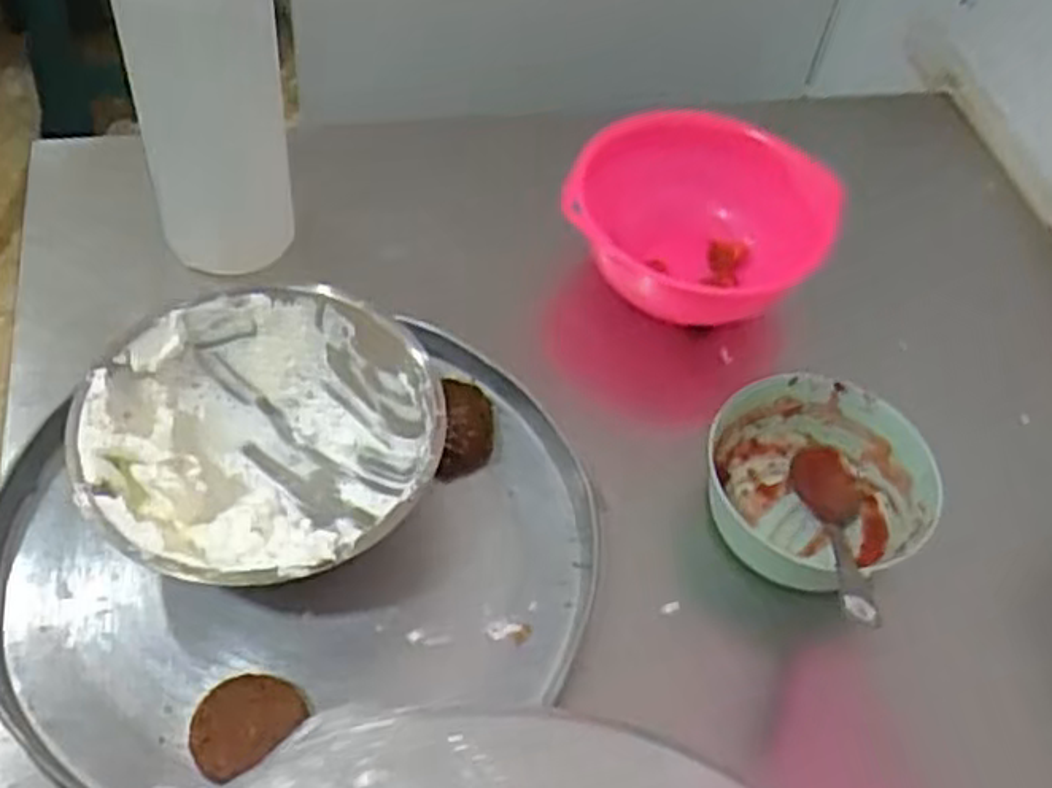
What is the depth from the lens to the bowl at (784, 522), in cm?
55.6
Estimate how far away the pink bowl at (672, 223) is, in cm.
63.7
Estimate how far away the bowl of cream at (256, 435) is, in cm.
51.4
